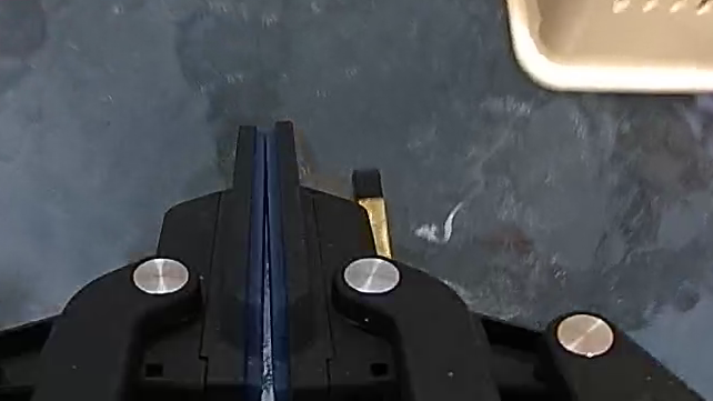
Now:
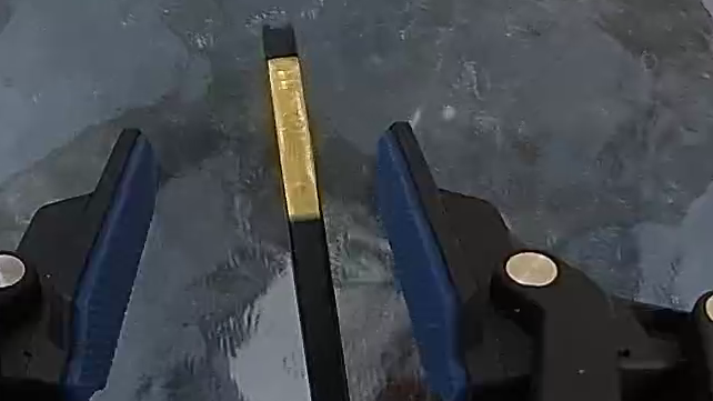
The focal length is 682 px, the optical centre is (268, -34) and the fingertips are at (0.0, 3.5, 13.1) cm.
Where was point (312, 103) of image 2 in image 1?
[385, 229]
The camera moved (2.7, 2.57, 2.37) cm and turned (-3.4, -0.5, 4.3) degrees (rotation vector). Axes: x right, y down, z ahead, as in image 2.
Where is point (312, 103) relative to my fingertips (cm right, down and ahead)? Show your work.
In image 1: (385, 229)
Lens distortion: too large to triangulate
Estimated depth ≈ 13.8 cm
Right of the camera = (x - centre x) × depth / focal length = (312 - 268) × 13.8 / 682 = 0.9 cm
Down from the camera = (y - centre y) × depth / focal length = (103 - (-34)) × 13.8 / 682 = 2.8 cm
Offset = (right, down, depth) - fingertips = (0.9, 2.8, 13.8) - (0.0, 3.5, 13.1) = (0.9, -0.7, 0.7) cm
Between the fingers? maybe
